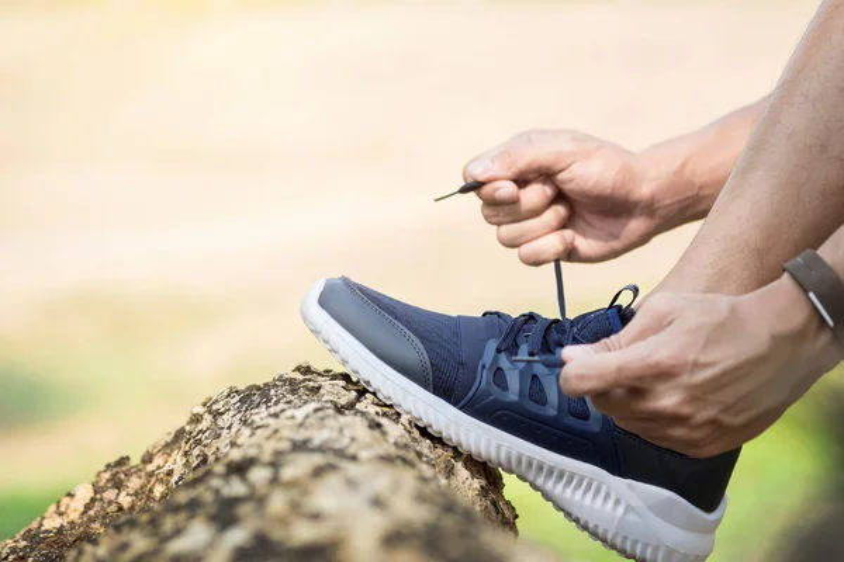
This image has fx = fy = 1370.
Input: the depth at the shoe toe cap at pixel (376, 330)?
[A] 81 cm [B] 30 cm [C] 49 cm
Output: [A]
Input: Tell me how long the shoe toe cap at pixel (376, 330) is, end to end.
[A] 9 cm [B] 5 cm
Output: [A]
